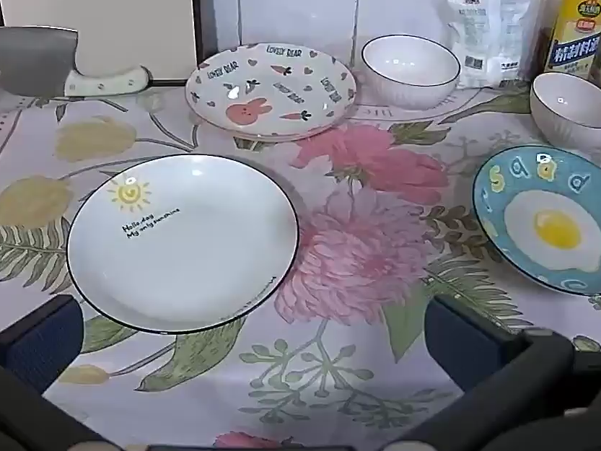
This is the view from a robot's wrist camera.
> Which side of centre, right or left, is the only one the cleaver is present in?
Left.
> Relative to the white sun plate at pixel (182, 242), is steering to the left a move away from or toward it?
Toward.
